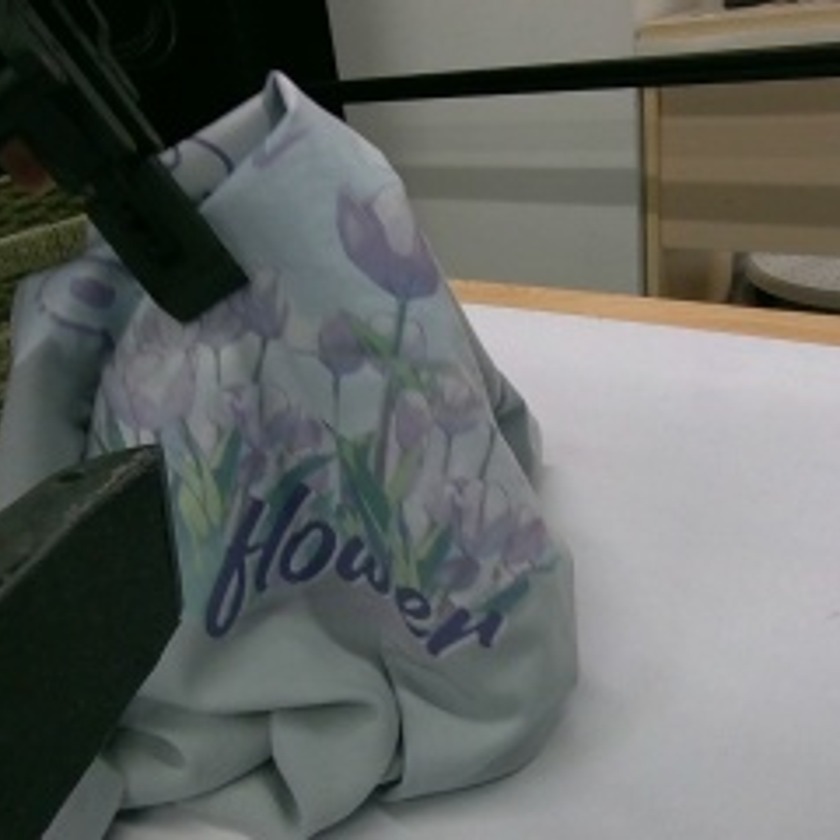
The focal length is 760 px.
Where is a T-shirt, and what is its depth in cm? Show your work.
Location: (348, 509)
Edge pixels: (89, 254), (469, 787)
Apparent span = √((469 - 89)² + (787 - 254)²) = 655 px
Actual span ≈ 18.4 cm
Distance from the camera = focal length · actual span / apparent span = 760 · 18.4 / 655 = 21.3 cm
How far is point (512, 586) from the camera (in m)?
0.205
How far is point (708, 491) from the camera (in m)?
0.326
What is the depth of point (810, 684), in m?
0.234
